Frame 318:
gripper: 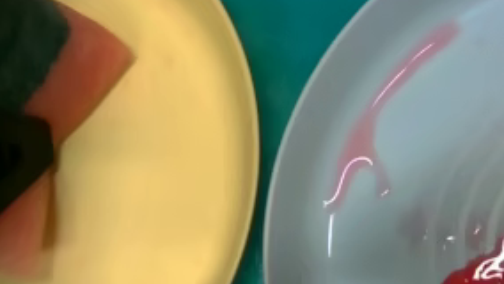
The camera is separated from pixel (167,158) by 18.9 centimeters.
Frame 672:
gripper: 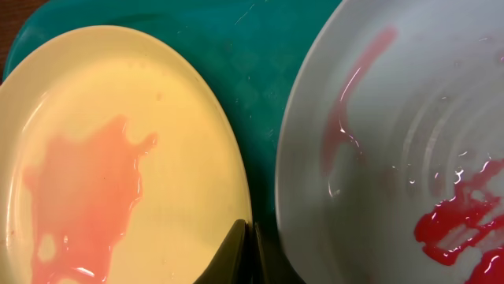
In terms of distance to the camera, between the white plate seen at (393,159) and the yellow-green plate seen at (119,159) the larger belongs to the yellow-green plate.
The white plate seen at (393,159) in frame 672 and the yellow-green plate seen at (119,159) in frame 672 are 13.3 centimeters apart.
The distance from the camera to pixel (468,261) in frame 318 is 16.1 centimeters.
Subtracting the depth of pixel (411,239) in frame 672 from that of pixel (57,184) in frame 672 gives 6.4 centimeters.
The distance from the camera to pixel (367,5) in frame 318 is 16.7 centimeters.
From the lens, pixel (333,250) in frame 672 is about 9.5 centimeters away.
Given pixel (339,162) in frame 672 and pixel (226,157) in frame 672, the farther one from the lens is pixel (226,157) in frame 672.
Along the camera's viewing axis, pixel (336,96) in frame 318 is 16.9 centimeters out.
